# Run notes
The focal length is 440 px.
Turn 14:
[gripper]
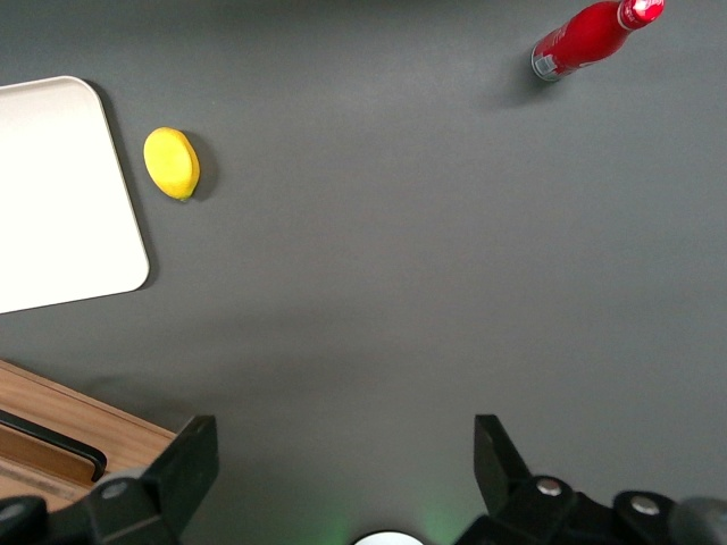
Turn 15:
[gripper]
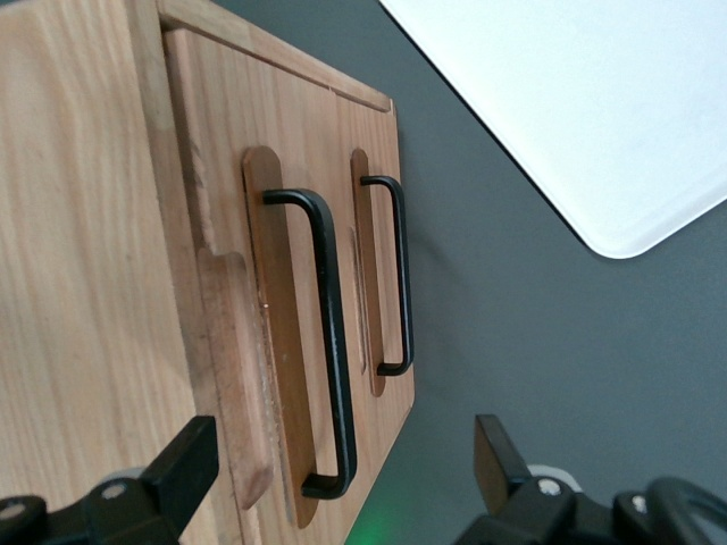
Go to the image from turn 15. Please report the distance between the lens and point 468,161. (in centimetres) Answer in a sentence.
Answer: By my estimate, point 468,161 is 44.2 cm from the camera.
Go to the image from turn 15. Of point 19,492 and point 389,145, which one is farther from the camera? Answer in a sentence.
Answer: Of point 389,145 and point 19,492, the more remote from the camera is point 389,145.
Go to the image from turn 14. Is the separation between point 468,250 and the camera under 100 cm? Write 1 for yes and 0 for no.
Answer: 1
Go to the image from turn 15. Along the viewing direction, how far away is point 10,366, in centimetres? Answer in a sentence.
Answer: Point 10,366 appears at a camera distance of 21.8 cm.
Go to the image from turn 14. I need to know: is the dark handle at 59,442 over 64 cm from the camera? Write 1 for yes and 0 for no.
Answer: 0
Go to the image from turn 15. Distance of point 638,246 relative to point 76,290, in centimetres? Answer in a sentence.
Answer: The vector from point 76,290 to point 638,246 has a length of 43.2 cm.
